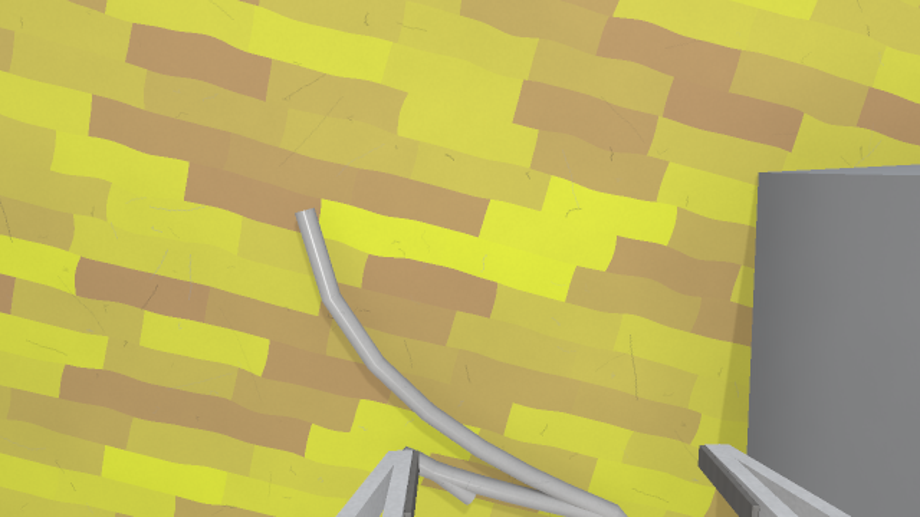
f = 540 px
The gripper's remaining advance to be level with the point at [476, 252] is 0.055 meters.
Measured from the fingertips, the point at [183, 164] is 0.123 meters away.
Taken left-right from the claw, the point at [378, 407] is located 0.042 meters left.
